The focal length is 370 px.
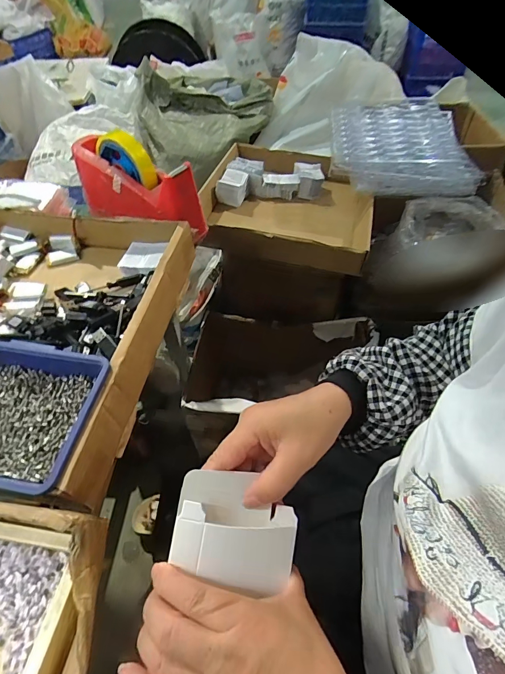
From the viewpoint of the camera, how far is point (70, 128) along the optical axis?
1.23 metres

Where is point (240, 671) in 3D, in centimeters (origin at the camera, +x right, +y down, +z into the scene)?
(-0.6, 18.5, 20.3)

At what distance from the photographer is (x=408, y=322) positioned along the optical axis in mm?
1008

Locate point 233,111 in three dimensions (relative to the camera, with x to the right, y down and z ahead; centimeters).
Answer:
(-6.7, -79.8, 129.7)

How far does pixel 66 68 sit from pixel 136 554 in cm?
252.2

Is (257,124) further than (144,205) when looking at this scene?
Yes

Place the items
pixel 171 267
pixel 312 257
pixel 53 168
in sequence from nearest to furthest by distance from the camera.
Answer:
pixel 171 267 < pixel 312 257 < pixel 53 168

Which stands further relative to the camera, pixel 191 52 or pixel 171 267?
pixel 191 52

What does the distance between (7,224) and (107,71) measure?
4.854 ft

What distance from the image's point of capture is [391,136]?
2.632 ft

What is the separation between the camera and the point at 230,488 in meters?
0.26

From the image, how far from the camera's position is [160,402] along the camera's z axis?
107.0 centimetres

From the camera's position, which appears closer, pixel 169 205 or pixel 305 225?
pixel 169 205

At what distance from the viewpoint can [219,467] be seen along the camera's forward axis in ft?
0.86

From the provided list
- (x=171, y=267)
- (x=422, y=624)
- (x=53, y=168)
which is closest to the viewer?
(x=422, y=624)

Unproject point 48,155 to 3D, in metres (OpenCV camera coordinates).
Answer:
(-0.669, -0.596, 1.202)

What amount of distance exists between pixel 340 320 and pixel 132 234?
57.7 centimetres

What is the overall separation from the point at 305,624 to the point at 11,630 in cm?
20.2

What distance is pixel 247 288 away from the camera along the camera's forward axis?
0.98m

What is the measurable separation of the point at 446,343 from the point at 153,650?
33.0 cm

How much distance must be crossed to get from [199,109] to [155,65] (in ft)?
1.21

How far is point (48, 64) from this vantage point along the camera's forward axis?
210.4cm

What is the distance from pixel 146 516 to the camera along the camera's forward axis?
94.7cm
